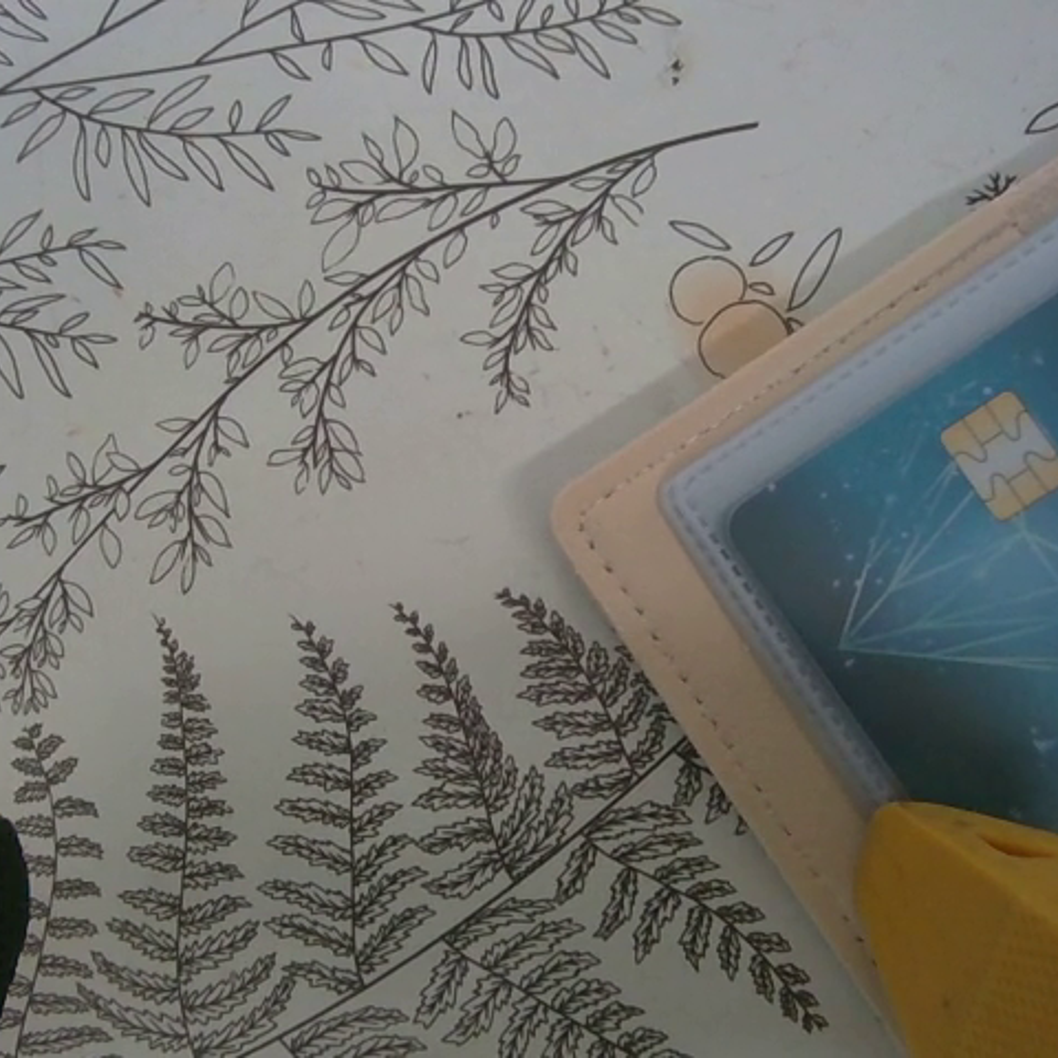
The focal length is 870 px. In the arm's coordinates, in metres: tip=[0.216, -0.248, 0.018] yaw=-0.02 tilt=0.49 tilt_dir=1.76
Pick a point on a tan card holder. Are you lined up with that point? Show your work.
Tan card holder: at (629, 552)
Spot straight below the gripper: (449, 820)
Offset right in the image ~ 0.021 m
Offset up in the image ~ 0.031 m
Image right, in the arm's axes = (cos(yaw), sin(yaw)) = (cos(-0.02), sin(-0.02)) = (1.000, -0.020)
Image up, in the arm's axes = (-sin(yaw), cos(yaw)) = (0.020, 1.000)
Move = offset right * image right + offset up * image up = 0.021 * (1.000, -0.020) + 0.031 * (0.020, 1.000) = (0.022, 0.031) m
New position = tip + move = (0.216, -0.248) + (0.022, 0.031) = (0.238, -0.217) m
Length of the move = sqrt(0.022**2 + 0.031**2) = 0.038 m
Lined up (within 0.02 m)? 0.038 >= 0.02, so no
